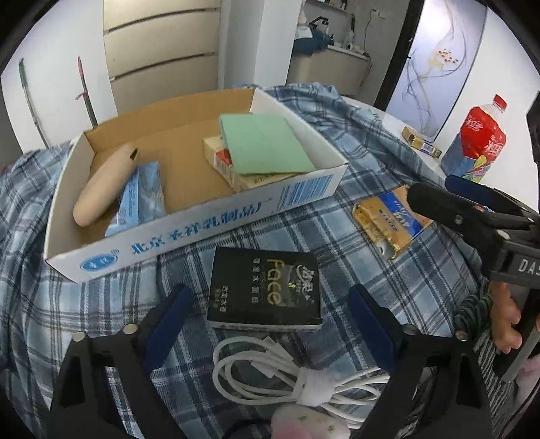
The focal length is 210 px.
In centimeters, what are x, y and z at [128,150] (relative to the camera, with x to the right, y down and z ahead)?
(-10.6, -5.8, 12.0)

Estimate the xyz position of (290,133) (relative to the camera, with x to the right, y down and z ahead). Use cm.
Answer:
(2.0, -9.3, 19.0)

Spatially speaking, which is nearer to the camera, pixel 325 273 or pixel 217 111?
pixel 325 273

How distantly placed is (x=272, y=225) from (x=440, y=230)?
0.20m

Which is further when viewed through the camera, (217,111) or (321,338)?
(217,111)

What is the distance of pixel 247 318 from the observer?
0.10 m

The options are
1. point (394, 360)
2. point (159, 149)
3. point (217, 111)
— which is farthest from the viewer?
point (217, 111)

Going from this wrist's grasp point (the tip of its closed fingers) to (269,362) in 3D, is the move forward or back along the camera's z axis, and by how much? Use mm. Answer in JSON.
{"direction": "back", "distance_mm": 36}

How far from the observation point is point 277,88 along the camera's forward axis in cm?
28.3

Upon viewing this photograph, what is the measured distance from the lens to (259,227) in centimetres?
15.7

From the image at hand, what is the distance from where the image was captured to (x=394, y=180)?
0.729 ft

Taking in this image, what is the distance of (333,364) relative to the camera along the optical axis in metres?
0.10

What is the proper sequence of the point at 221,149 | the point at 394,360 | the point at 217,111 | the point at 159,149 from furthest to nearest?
the point at 217,111 > the point at 159,149 > the point at 221,149 > the point at 394,360

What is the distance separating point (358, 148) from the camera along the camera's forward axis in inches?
9.48

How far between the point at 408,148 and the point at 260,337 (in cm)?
27.6

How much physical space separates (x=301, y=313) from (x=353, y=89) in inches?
74.24

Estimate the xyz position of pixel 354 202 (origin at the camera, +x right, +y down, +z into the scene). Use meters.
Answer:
(0.082, -0.025, 0.189)

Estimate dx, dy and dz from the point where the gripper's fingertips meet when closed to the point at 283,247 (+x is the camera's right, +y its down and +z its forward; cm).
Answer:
(1.0, -2.1, 1.9)

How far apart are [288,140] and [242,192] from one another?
0.09m

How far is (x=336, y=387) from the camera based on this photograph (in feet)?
0.27

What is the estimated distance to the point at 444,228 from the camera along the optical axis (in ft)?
0.62

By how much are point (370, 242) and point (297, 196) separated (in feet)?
0.25

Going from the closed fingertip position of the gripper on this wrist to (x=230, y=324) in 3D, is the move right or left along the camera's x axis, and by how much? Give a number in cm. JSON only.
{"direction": "left", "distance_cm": 2.0}

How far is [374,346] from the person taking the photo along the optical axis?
0.07 meters

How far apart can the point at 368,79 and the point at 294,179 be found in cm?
193.3

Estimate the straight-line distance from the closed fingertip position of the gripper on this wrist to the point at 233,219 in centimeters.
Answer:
4.8

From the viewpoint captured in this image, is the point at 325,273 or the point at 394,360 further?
the point at 325,273
